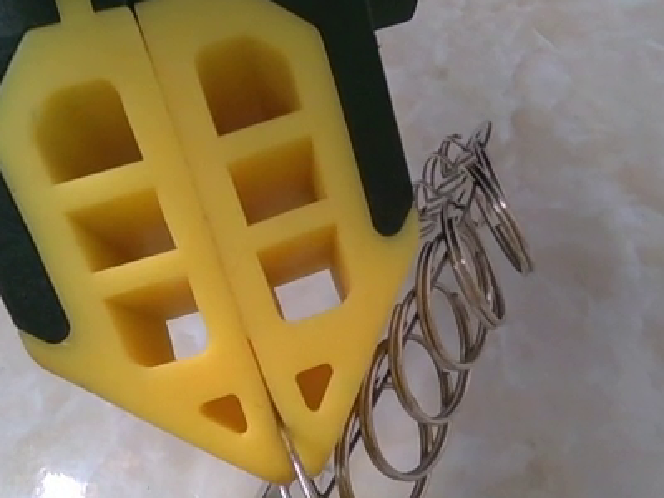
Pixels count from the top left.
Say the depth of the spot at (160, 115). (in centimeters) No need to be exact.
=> The camera is 8 centimeters from the spot at (160, 115).
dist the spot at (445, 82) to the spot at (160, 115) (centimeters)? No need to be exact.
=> It comes to 29 centimeters.
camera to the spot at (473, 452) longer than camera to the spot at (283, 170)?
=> Yes
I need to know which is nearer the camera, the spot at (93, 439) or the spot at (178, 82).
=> The spot at (178, 82) is closer to the camera.
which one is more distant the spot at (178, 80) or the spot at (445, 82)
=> The spot at (445, 82) sits farther back.
